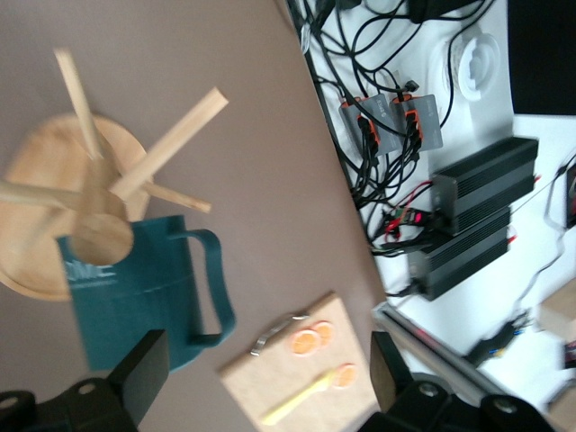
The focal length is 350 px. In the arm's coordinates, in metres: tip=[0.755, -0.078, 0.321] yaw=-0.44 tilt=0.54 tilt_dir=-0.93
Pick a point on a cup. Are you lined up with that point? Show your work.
Cup: pixel (139, 294)
Spot straight below the gripper: (221, 285)
Gap right in the image ≈ -0.049 m
Gap up in the image ≈ 0.008 m (measured parallel to the ground, though from here the point appears below the landing spot)
Image right, in the arm's axes = (cos(yaw), sin(yaw)) = (cos(-0.44), sin(-0.44)) = (0.905, -0.426)
Image up, in the arm's axes = (-sin(yaw), cos(yaw)) = (0.426, 0.905)
Move = gap right * image right + gap up * image up = -0.049 * (0.905, -0.426) + 0.008 * (0.426, 0.905) = (-0.041, 0.028) m
New position = tip + move = (0.755, -0.078) + (-0.041, 0.028) = (0.714, -0.050) m
Length of the move = sqrt((-0.041)^2 + 0.028^2) = 0.050 m
Lined up (within 0.02 m)? 0.050 >= 0.02, so no
